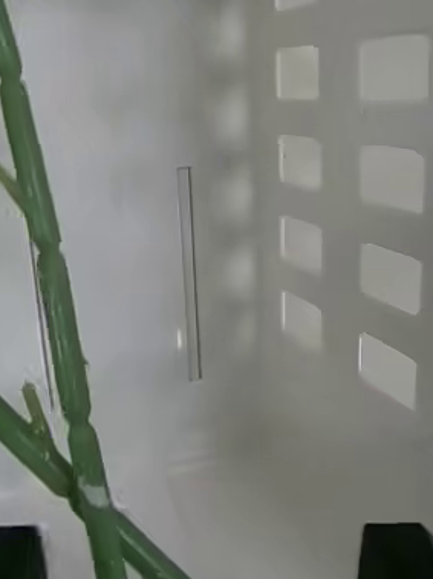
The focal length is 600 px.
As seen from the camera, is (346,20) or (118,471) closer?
(346,20)

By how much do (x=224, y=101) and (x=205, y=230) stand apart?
41 millimetres

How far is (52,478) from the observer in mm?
200

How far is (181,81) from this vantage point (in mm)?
182

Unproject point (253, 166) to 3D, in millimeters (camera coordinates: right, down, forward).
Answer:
(12, -40, 193)

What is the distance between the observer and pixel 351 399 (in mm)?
189

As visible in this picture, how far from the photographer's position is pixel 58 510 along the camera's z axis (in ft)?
0.666

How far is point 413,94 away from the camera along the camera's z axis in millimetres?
138

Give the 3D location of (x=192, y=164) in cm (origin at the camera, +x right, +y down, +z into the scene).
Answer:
(-0.8, -4.0, 18.9)

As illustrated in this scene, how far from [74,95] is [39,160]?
0.022 meters

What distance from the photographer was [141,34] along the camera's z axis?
17.4 cm

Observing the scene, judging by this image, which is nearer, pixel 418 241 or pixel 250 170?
pixel 418 241

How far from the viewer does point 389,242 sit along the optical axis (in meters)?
0.158

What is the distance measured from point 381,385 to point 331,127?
0.074 metres

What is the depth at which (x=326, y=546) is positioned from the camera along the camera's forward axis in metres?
0.190

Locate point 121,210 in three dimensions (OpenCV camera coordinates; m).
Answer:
(-0.030, -0.025, 0.186)

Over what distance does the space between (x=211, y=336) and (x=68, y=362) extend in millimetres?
48

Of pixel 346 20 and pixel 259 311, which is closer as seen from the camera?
pixel 346 20

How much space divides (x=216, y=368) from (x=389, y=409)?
62 mm

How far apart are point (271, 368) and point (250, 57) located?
0.344ft

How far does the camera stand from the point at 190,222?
19.1 centimetres
